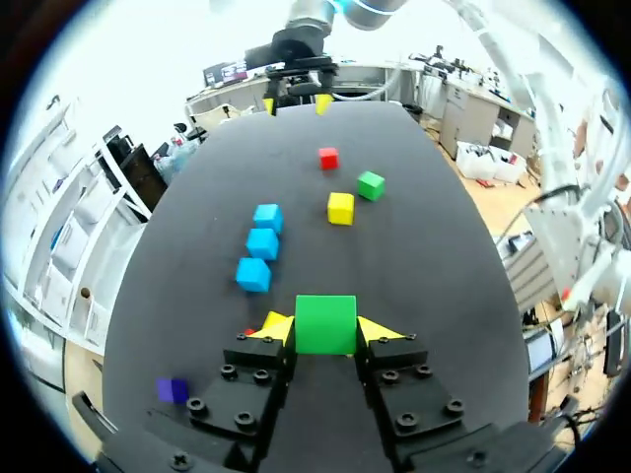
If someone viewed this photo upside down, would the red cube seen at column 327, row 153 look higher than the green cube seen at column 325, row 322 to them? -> no
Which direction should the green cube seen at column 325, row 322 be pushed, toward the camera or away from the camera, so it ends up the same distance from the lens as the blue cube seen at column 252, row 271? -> away from the camera
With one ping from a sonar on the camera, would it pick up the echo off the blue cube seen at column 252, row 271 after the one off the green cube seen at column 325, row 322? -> yes
